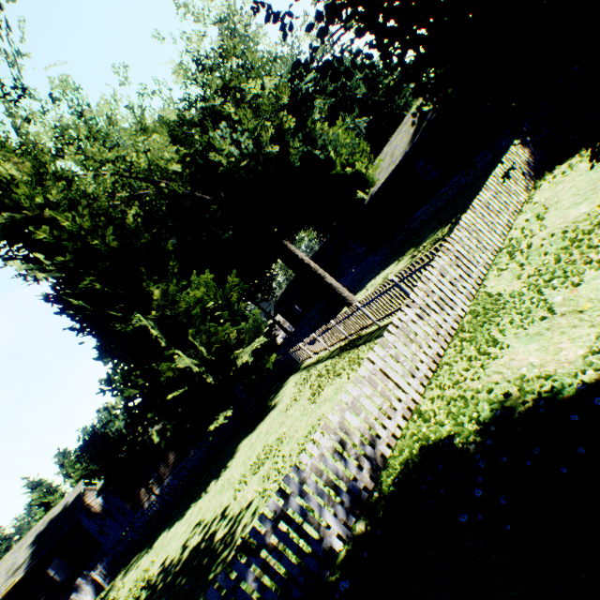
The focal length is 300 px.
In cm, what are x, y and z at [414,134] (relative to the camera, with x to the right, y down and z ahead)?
(724, -1043, 1891)

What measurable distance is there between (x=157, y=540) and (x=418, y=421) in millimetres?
18197

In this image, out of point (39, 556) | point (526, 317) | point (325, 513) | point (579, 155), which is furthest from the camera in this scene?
point (39, 556)

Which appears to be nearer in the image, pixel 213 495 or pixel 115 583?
pixel 213 495

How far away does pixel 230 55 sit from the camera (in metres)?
21.0

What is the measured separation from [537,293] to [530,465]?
10.5ft

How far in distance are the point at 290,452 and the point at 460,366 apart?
6086 millimetres

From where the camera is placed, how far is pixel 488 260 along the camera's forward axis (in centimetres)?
754

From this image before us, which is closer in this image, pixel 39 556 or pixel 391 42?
pixel 391 42

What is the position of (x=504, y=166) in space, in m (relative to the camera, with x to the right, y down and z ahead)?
(6.33, -4.13, 9.27)

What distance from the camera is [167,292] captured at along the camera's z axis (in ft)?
54.0

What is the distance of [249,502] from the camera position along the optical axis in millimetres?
8977

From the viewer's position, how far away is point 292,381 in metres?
19.1

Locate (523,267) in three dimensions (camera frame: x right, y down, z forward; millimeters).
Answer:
(4655, -673, 6246)

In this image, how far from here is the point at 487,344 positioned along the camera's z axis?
17.2 feet

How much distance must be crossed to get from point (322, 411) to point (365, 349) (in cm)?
281

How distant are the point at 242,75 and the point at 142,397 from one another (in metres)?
23.5

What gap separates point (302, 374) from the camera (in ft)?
57.3

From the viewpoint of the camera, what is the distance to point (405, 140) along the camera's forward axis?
809 inches

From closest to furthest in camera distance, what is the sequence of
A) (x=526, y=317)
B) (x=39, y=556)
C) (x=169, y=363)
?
(x=526, y=317) → (x=169, y=363) → (x=39, y=556)

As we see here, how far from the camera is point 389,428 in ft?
17.1

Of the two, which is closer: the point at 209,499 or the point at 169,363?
the point at 209,499

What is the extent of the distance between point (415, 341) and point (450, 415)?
1.71 meters
